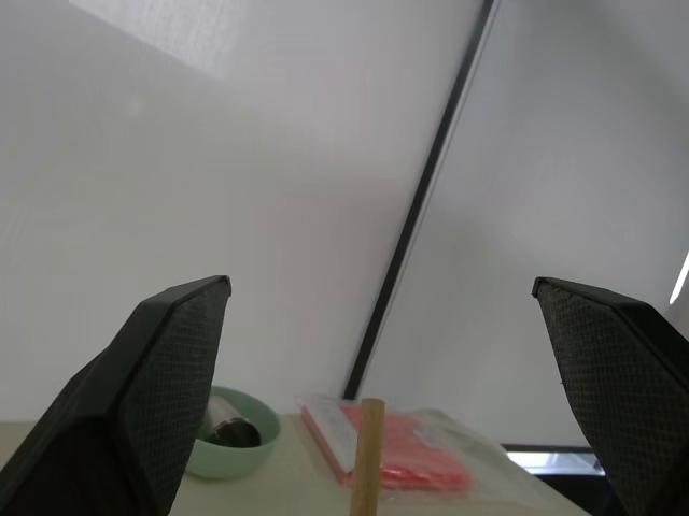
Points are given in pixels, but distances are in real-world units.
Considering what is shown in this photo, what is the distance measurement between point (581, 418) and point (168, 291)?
0.086m

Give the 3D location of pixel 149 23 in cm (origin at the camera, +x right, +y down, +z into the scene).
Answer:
(-27.8, -34.1, 59.9)

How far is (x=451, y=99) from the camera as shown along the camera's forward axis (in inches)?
36.56

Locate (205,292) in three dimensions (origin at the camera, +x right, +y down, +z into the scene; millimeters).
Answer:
(-28, 6, 87)

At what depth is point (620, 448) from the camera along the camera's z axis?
0.236 ft

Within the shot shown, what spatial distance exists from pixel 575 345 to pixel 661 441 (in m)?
0.025

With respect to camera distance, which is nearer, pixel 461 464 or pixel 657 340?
pixel 657 340

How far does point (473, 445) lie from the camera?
2.410 ft

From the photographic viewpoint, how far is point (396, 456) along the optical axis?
0.564 meters

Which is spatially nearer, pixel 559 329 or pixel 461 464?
pixel 559 329

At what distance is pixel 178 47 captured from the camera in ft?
2.059

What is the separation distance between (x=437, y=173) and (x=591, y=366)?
2.981ft

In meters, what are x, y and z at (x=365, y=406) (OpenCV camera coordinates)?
(0.007, 0.051, 0.149)

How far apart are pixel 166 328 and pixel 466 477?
0.628 metres

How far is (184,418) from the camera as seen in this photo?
0.074 meters

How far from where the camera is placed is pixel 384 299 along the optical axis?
0.975m

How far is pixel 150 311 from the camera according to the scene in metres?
0.072

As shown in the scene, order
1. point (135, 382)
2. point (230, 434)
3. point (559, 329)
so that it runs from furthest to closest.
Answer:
point (230, 434) → point (559, 329) → point (135, 382)

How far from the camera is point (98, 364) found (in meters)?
0.061

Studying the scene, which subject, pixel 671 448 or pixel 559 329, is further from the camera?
pixel 559 329

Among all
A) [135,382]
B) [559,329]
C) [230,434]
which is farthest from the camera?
[230,434]

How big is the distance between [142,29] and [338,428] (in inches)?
24.79

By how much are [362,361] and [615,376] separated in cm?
94.3
